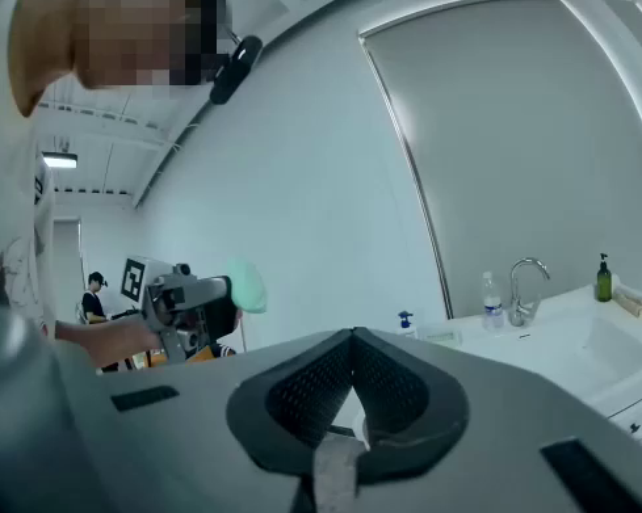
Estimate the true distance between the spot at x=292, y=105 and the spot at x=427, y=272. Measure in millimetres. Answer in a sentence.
The direct distance between the spot at x=292, y=105 and the spot at x=427, y=272 works out to 1187 millimetres.
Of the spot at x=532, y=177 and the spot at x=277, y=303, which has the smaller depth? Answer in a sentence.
Depth-wise, of the spot at x=532, y=177 and the spot at x=277, y=303, the nearer is the spot at x=532, y=177.
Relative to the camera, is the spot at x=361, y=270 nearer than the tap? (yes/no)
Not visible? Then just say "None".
no
